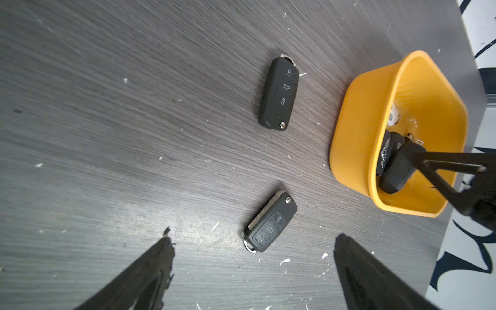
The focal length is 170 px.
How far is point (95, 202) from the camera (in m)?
0.126
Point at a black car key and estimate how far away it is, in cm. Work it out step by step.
Location: (267, 225)
Opposite edges: (258, 213), (280, 232)
Size in the image = √((280 - 258)² + (232 - 213)²) = 29 px
True size ≈ 3.3 cm
Distance = focal length · true size / size in the image = 170 · 3.3 / 29 = 19.3 cm
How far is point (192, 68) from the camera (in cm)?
14.3
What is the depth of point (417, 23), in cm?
28.9
